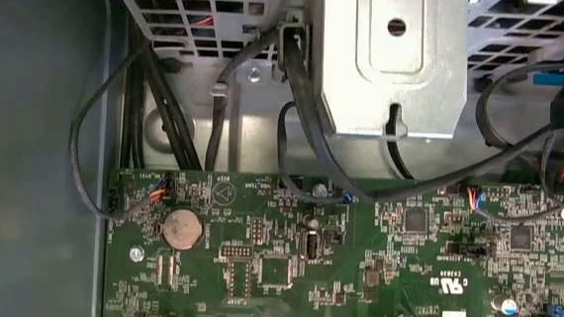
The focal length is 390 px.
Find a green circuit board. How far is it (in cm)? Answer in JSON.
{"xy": [353, 270], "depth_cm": 20.8}
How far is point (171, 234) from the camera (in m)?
0.199
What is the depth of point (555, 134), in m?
0.203
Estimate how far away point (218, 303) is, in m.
0.205
